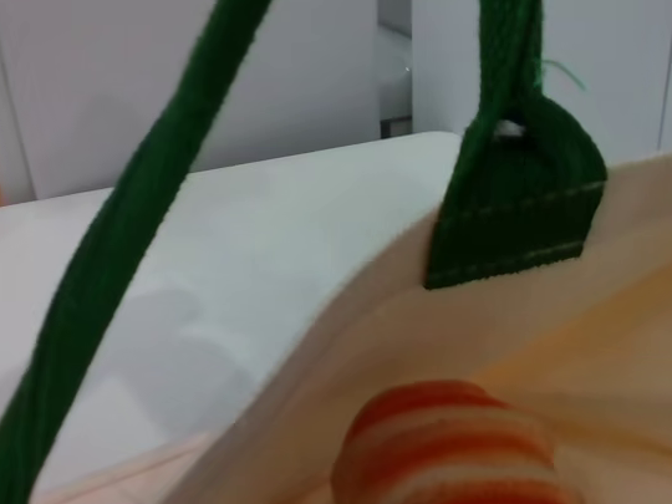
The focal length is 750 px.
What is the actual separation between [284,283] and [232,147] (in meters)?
0.317

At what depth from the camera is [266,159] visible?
0.884 metres

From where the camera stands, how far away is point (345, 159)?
86.6cm

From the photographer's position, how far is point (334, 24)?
0.881 meters

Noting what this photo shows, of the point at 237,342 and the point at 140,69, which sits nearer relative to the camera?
the point at 237,342

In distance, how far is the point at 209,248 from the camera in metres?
0.690

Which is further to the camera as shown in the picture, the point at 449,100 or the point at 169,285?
the point at 449,100

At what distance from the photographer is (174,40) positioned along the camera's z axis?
79.7 centimetres

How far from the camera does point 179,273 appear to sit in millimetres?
649

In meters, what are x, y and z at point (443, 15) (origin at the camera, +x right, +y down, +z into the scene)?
(0.125, -0.276, 0.884)

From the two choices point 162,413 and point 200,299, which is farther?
point 200,299

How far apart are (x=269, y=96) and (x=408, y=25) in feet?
0.714

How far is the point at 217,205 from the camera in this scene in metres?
0.774

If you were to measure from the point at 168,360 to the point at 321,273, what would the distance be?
6.16 inches

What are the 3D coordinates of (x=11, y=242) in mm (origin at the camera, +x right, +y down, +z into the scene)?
(-308, -10, 715)

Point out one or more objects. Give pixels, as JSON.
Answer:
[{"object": "bread", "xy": [458, 463]}, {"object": "green handle", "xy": [103, 283]}]

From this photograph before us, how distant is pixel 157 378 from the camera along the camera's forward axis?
519 millimetres

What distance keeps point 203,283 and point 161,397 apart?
0.486 ft
